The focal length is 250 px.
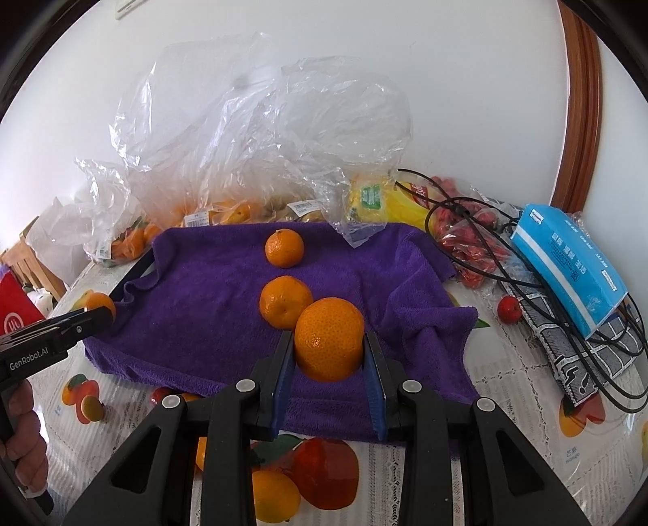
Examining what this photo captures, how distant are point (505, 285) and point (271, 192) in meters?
0.294

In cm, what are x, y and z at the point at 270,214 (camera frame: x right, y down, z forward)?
(-7.4, -7.9, 30.6)

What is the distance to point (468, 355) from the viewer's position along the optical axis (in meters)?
0.174

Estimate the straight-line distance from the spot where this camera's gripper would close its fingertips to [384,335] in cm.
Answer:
7.6

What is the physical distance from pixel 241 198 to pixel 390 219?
0.616 ft

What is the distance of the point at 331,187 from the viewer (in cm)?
19.2

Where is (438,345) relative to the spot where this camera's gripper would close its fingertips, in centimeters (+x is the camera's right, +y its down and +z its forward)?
(7.3, 1.0, 2.3)

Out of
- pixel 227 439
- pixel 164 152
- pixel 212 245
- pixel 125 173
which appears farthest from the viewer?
pixel 212 245

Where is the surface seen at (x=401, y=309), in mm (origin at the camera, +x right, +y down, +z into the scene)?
(55, 25, 180)

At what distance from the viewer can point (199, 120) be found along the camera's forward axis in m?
0.185

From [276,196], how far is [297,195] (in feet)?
0.099

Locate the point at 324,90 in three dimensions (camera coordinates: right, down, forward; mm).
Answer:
(-3, -144, 155)

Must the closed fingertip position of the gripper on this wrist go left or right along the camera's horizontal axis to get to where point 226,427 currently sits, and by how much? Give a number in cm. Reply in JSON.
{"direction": "left", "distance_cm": 3.0}

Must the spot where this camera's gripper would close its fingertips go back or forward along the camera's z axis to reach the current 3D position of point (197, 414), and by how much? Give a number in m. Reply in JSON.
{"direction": "back", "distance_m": 0.064}

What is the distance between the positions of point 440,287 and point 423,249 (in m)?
0.055

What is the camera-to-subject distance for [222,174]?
0.257 metres

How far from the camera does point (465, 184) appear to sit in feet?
1.053

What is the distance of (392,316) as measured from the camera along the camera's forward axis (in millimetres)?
194

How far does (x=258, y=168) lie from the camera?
25.4 cm

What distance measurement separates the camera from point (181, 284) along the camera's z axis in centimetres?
25.9

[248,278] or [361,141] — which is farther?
[248,278]

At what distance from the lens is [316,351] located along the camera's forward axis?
0.102 m

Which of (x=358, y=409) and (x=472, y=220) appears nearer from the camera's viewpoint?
(x=358, y=409)

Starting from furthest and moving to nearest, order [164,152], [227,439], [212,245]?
[212,245] > [164,152] > [227,439]

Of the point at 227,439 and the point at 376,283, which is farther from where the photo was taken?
the point at 376,283

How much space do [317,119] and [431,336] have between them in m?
0.197

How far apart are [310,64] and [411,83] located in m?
0.256
